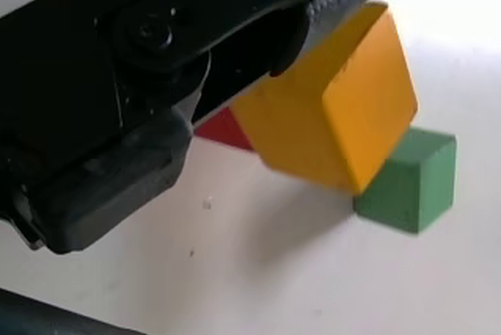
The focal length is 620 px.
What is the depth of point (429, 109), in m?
0.43
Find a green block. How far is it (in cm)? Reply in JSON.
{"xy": [412, 191], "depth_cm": 35.6}
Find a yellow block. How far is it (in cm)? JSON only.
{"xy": [324, 123], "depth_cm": 19.5}
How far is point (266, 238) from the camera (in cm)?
34.7
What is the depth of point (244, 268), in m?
0.34
